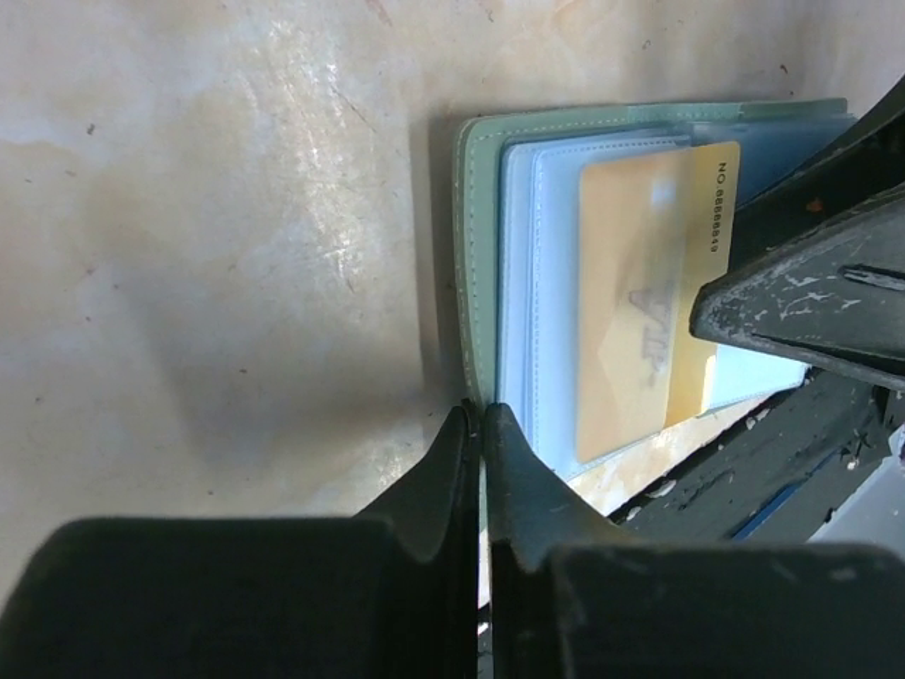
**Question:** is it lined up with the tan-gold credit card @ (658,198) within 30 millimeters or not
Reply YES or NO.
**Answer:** NO

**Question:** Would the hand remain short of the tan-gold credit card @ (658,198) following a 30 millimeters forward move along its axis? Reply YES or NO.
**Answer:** YES

